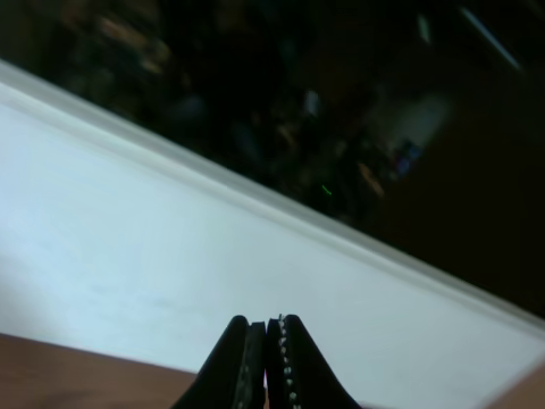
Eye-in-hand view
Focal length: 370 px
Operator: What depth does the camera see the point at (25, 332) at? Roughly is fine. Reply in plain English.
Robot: The photo places the point at (25, 332) at a depth of 0.55 m.
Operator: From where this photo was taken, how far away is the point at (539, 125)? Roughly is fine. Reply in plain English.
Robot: The distance between the lens and the point at (539, 125) is 1.21 m.
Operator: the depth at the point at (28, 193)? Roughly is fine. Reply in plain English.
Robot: The point at (28, 193) appears at a camera distance of 0.44 m.
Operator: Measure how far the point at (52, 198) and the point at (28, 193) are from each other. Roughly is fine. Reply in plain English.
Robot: A string stretched from the point at (52, 198) to the point at (28, 193) would measure 0.03 m.
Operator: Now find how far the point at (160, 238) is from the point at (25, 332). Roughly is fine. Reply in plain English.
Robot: A straight line from the point at (25, 332) to the point at (160, 238) would be 0.27 m long.
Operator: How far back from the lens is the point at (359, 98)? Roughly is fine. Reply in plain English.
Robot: The point at (359, 98) lies at roughly 1.15 m from the camera.
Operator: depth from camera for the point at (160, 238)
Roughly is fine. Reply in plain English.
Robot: By my estimate, the point at (160, 238) is 0.52 m from the camera.
